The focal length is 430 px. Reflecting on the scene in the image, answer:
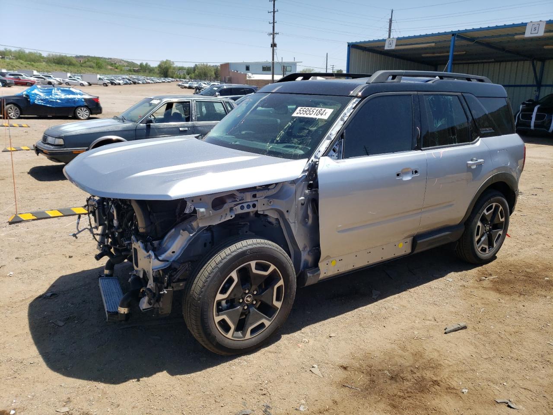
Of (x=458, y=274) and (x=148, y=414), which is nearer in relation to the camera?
(x=148, y=414)

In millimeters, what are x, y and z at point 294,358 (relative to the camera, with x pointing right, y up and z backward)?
(141, -1159, -3309)

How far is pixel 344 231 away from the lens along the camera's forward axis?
358 cm

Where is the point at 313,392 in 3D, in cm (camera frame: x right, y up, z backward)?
(25, -126, -293)

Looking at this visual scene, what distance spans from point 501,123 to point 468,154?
95 centimetres

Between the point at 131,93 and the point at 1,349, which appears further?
the point at 131,93

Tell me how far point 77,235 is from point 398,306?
415 centimetres

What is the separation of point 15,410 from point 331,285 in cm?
292

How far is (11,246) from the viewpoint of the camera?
5.21 metres

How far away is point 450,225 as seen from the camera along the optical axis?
457 cm

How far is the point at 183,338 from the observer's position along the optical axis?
11.5 feet

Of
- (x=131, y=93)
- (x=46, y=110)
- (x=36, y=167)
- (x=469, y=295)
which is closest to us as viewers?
(x=469, y=295)

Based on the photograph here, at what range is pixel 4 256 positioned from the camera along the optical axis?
4902mm

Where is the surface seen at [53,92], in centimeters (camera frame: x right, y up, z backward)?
(-958, 494, -1850)

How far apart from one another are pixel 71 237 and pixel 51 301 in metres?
1.69

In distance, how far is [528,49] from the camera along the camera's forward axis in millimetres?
21781

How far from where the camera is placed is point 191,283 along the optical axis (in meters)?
2.98

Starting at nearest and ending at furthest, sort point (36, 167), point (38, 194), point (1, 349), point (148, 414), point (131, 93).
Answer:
point (148, 414)
point (1, 349)
point (38, 194)
point (36, 167)
point (131, 93)

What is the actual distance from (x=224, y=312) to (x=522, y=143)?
4.24 meters

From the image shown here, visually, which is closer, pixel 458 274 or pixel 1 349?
pixel 1 349

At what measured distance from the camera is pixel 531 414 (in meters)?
2.78

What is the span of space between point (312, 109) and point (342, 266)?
1417 mm

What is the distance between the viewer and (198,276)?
116 inches
